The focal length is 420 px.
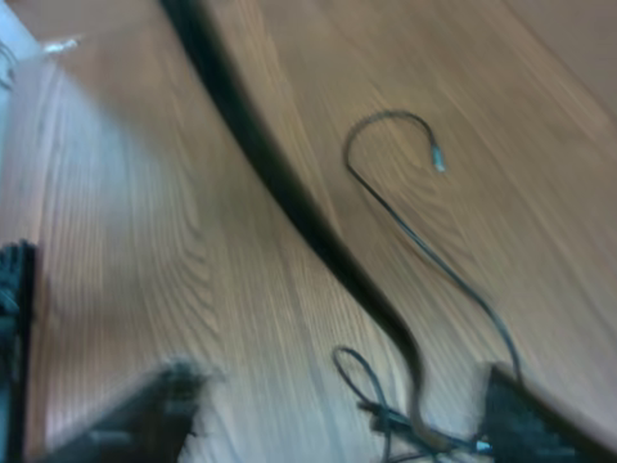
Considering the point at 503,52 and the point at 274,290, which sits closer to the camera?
the point at 274,290

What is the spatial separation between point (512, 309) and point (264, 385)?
0.857ft

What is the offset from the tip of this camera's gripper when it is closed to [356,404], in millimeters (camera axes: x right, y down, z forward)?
(38, 129, 298)

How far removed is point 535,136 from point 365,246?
0.265 meters

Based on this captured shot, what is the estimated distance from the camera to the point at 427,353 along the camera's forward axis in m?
0.403

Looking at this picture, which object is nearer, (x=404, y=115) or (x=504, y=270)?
(x=504, y=270)

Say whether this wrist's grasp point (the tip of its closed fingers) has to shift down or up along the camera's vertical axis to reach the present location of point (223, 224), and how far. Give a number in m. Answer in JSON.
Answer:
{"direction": "up", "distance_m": 0.043}

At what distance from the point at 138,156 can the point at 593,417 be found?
2.008 ft

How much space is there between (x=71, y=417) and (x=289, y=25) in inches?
24.51

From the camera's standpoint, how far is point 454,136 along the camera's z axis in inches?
20.74

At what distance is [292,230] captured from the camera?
1.634 ft

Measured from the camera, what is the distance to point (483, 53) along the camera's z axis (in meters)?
0.593

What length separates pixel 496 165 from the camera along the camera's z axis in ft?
1.625

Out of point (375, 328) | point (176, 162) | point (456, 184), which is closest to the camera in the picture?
point (375, 328)

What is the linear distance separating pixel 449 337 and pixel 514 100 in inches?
13.48

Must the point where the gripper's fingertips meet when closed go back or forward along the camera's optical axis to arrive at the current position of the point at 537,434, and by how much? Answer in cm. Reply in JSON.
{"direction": "back", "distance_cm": 2.7}

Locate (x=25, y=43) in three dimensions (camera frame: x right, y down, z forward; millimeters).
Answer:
(-501, -335, 781)

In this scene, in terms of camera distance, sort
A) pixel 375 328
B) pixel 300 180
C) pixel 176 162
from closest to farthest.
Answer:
pixel 375 328 → pixel 300 180 → pixel 176 162

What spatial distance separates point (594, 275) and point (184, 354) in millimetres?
437

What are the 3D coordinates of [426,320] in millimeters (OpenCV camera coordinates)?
(121, 91, 418)

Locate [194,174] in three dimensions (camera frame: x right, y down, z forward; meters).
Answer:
(-0.149, -0.076, 0.566)

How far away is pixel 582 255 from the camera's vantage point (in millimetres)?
422

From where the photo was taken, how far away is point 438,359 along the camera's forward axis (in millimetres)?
398

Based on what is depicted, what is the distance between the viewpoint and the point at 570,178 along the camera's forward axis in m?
0.469

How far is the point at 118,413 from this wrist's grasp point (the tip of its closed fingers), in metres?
0.046

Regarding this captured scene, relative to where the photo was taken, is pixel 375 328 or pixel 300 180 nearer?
pixel 375 328

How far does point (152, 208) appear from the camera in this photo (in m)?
0.548
